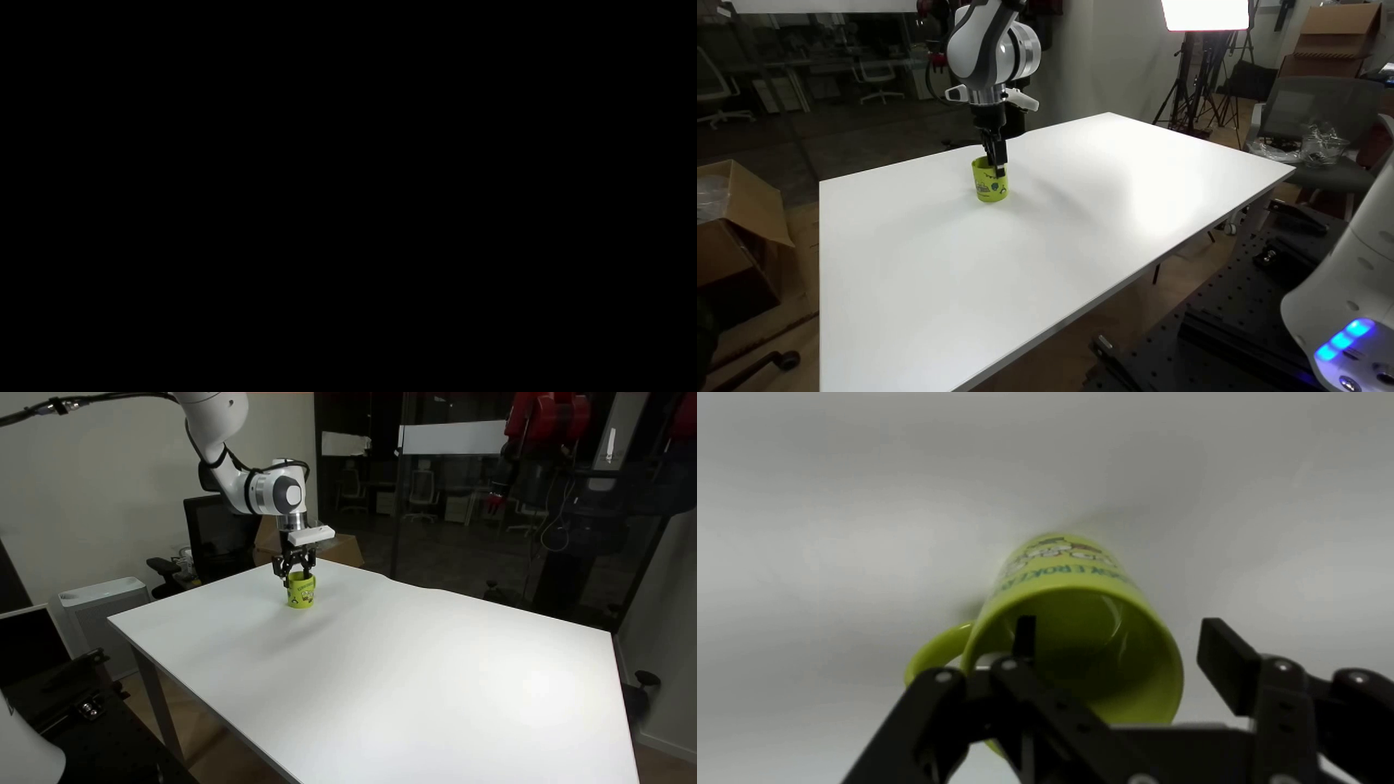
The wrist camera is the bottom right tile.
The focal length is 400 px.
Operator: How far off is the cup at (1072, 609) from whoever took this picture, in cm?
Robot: Roughly 24 cm
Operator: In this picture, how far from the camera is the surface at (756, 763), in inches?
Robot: Roughly 11 in
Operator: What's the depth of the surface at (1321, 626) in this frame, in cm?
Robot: Roughly 25 cm
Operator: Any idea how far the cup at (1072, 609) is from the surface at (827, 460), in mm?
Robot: Roughly 158 mm
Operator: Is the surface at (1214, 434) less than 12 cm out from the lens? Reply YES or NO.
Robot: NO
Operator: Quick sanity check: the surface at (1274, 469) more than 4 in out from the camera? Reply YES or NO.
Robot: YES
